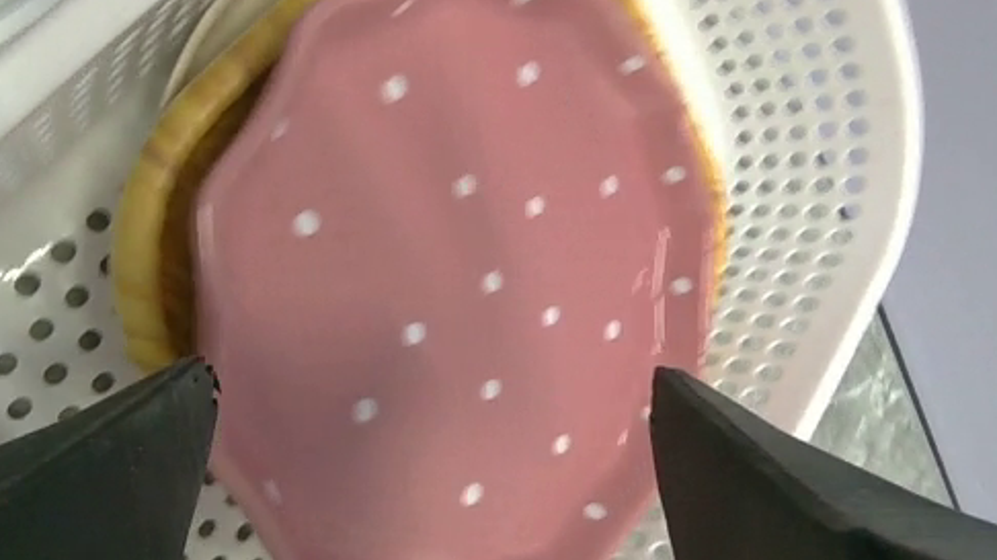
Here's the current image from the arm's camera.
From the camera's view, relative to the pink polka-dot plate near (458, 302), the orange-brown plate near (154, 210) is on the left.
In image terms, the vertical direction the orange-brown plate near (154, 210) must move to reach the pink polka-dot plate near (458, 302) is down.
